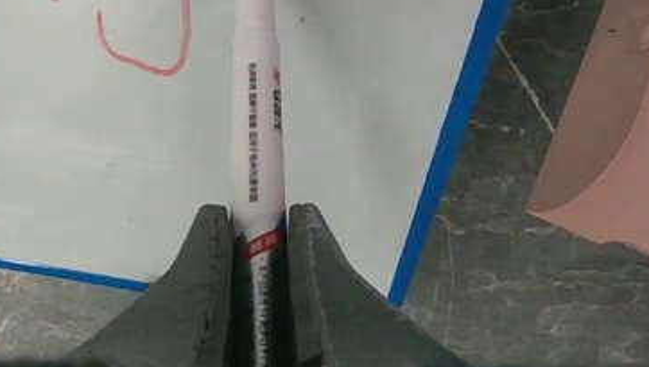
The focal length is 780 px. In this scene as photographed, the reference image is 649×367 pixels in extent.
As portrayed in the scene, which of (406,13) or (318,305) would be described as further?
(406,13)

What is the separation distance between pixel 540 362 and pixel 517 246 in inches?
1.87

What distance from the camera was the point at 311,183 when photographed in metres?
0.24

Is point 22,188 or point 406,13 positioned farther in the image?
point 22,188

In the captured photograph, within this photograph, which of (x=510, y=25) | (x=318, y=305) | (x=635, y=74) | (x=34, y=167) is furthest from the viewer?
(x=510, y=25)

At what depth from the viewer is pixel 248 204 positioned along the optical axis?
5.42 inches

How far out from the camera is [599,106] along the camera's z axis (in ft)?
0.73

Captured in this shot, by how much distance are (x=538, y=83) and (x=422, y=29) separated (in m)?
0.14

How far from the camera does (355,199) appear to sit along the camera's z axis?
248 millimetres

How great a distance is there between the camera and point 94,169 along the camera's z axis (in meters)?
0.25

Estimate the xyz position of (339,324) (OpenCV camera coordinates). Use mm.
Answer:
(2, 16, 89)

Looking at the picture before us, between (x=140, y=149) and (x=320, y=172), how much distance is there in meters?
0.06

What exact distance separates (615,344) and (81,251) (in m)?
0.21

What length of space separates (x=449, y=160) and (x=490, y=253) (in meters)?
0.10

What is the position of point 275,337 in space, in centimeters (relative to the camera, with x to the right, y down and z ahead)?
(-0.6, 1.7, 8.7)

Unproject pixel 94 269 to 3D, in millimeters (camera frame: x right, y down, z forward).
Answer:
(-87, 32, 290)

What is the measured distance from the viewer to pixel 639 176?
0.25 meters

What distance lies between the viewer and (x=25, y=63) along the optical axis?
0.707 ft

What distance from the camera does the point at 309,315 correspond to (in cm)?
9.2

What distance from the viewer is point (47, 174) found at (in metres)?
0.25

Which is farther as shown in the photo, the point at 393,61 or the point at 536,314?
the point at 536,314

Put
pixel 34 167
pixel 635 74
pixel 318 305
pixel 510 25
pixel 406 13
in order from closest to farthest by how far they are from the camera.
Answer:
pixel 318 305 → pixel 406 13 → pixel 635 74 → pixel 34 167 → pixel 510 25

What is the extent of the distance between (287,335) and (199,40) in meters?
0.13
